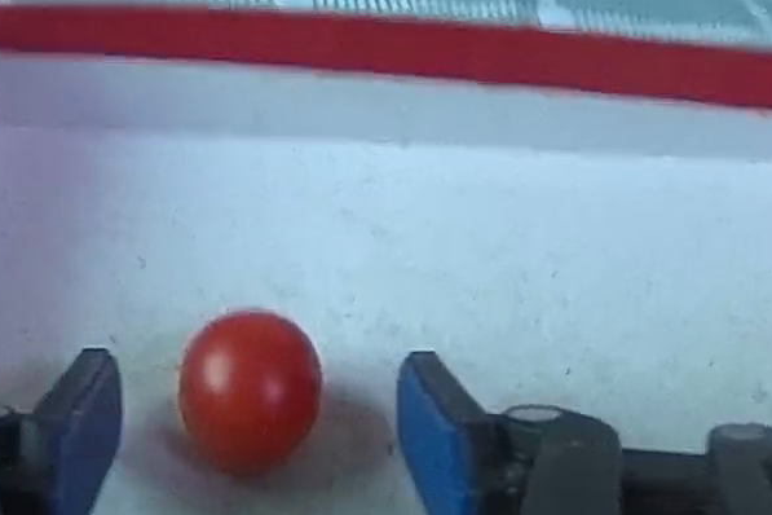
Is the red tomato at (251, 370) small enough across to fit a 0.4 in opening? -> nope
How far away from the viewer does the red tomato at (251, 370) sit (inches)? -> 6.0 in
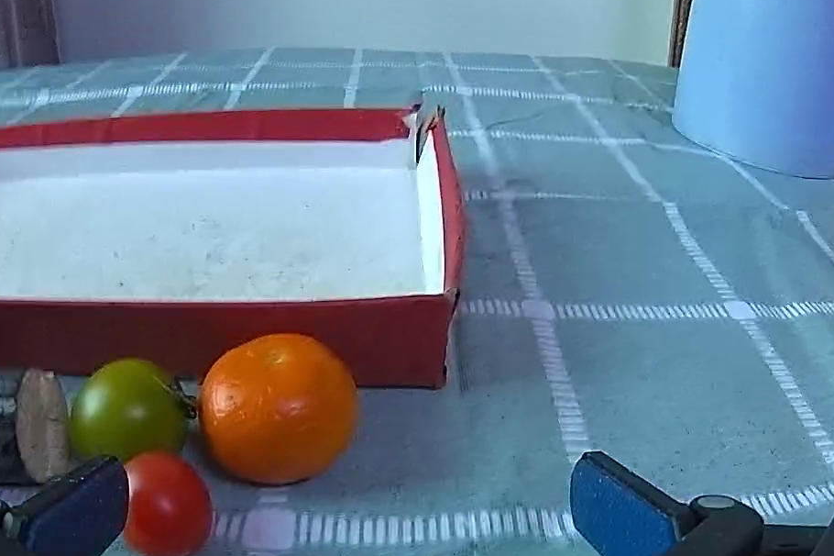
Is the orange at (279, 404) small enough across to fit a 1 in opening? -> nope
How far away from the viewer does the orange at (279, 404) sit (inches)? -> 7.0 in
